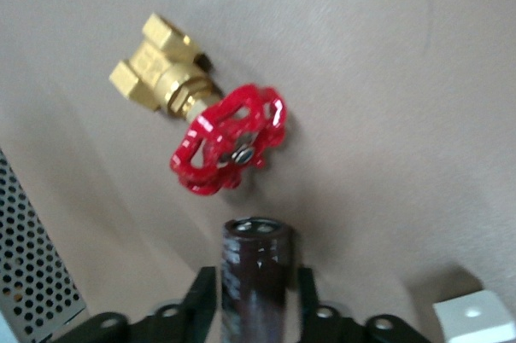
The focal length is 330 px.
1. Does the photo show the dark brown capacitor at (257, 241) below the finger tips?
no
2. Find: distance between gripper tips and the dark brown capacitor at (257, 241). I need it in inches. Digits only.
1.8
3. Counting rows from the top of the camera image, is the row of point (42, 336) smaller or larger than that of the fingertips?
larger
